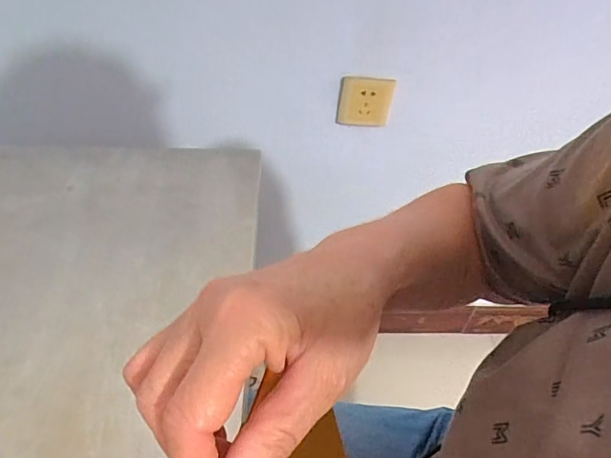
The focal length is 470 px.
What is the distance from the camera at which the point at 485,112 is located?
2.585ft

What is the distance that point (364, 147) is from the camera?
34.11 inches

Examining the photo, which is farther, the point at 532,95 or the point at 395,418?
the point at 532,95

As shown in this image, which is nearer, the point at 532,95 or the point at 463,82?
the point at 463,82

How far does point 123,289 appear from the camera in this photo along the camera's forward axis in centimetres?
38.3

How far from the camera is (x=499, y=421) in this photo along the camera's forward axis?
0.866 feet

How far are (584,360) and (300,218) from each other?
79.4 centimetres

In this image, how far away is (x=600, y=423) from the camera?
20.3 cm

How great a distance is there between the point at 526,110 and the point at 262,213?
536mm

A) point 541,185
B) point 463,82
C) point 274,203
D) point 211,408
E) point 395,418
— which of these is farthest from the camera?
point 274,203

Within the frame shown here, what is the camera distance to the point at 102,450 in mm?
298

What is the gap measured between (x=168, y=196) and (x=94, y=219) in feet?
0.24

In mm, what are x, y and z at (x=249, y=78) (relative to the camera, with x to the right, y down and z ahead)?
(-87, -234, 727)

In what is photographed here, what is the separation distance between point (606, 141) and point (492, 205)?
0.08 metres

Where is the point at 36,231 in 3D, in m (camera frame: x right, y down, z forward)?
(-0.249, 0.003, 0.430)

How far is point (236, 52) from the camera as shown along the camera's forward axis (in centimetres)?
66.8

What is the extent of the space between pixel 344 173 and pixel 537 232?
0.65 metres

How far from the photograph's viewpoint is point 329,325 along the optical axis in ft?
0.64

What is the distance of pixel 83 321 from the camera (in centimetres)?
36.3

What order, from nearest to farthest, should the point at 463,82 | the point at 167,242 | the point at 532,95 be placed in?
the point at 167,242 → the point at 463,82 → the point at 532,95

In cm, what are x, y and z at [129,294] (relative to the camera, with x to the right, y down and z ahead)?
(-14.3, 5.3, 38.0)

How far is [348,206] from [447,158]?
222mm

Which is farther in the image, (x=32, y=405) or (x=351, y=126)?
(x=351, y=126)
